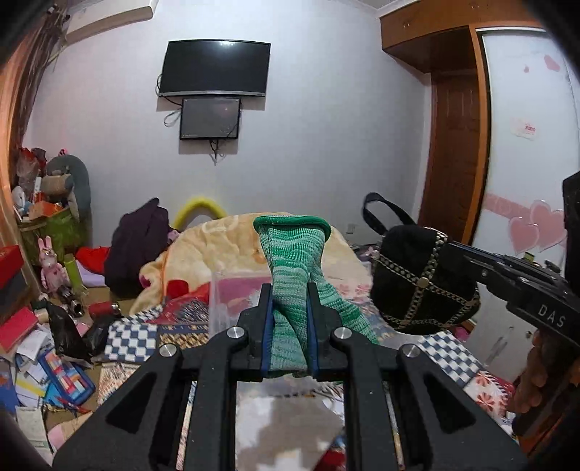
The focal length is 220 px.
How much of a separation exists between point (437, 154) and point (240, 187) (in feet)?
6.42

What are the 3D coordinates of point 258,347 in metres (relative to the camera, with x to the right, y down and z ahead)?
(-0.012, 0.043, 0.076)

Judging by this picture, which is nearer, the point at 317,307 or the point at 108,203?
the point at 317,307

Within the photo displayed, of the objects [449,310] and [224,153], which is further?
[224,153]

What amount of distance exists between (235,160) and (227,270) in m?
1.01

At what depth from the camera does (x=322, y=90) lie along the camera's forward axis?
1451 mm

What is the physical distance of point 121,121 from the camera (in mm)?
1058

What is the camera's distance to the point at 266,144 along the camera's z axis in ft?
4.89

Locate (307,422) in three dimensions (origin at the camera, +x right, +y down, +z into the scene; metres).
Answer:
(0.018, 0.197, 0.171)

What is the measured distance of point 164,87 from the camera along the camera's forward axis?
41.00 inches

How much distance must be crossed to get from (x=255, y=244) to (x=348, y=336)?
29.40 inches

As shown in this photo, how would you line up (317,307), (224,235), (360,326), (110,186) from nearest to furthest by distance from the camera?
(317,307) → (360,326) → (224,235) → (110,186)

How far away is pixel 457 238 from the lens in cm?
165.8

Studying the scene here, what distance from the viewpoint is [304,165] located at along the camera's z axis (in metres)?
1.64

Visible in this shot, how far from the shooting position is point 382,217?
209.9cm

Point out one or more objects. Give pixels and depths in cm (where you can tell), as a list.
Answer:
- dark garment (133,242): 67.9 cm
- wardrobe (522,144)

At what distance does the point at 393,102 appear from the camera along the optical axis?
1677mm

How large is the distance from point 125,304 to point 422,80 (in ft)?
9.89
